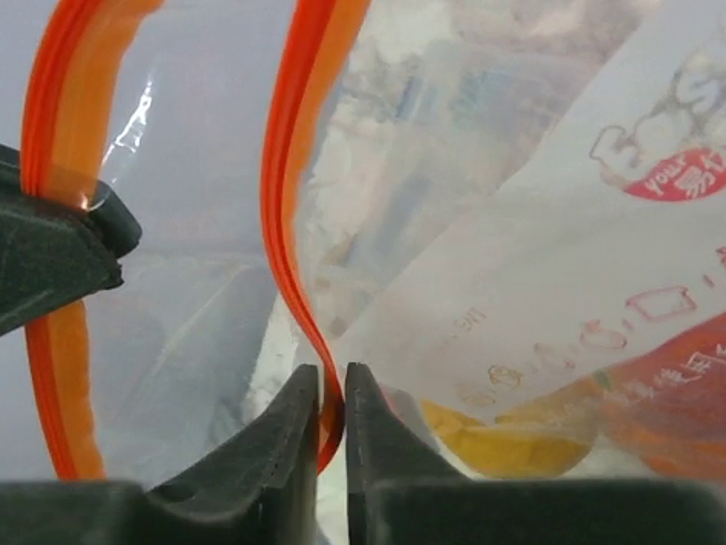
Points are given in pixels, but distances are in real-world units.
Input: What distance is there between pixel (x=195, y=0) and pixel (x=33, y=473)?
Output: The straight-line distance between pixel (x=195, y=0) and pixel (x=33, y=473) is 51.4 centimetres.
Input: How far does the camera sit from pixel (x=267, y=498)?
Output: In this image, the depth of pixel (x=267, y=498) is roughly 6.9 centimetres.
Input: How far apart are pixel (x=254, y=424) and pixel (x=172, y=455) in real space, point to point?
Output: Taking depth into account, pixel (x=254, y=424) and pixel (x=172, y=455) are 67.2 centimetres apart.
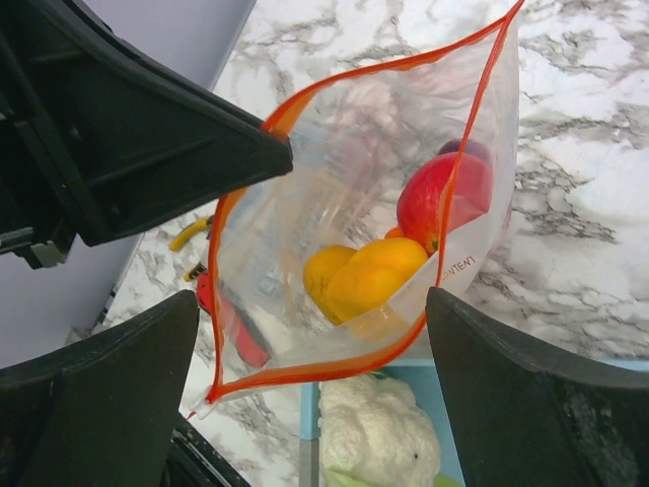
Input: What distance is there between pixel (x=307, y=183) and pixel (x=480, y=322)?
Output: The straight-line distance between pixel (x=307, y=183) and pixel (x=480, y=322) is 37.7 centimetres.
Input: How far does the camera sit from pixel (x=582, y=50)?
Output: In this image, the depth of pixel (x=582, y=50) is roughly 36.3 centimetres.
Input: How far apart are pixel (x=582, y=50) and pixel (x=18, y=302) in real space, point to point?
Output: Taking depth into account, pixel (x=582, y=50) and pixel (x=18, y=302) are 75.0 centimetres apart.
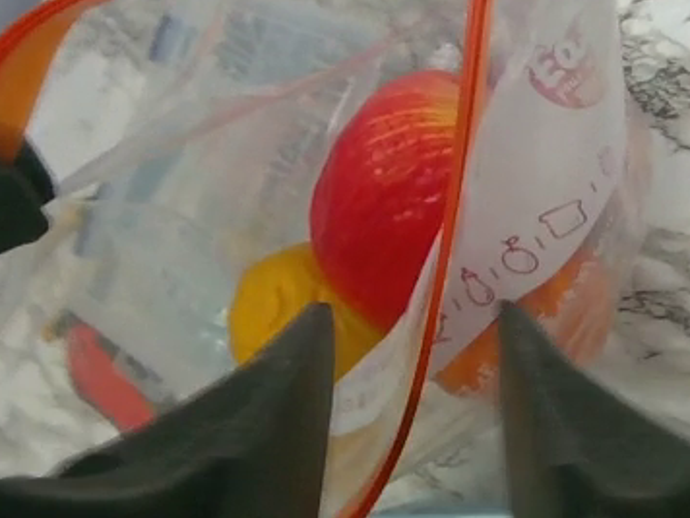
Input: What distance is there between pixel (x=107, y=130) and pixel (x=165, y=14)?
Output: The straight-line distance between pixel (x=107, y=130) and pixel (x=165, y=14) is 8.5 centimetres.
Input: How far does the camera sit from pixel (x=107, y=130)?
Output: In this image, the depth of pixel (x=107, y=130) is roughly 51.5 centimetres.
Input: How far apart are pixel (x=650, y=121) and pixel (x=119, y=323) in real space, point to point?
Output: Taking depth into account, pixel (x=650, y=121) and pixel (x=119, y=323) are 31.2 centimetres apart.
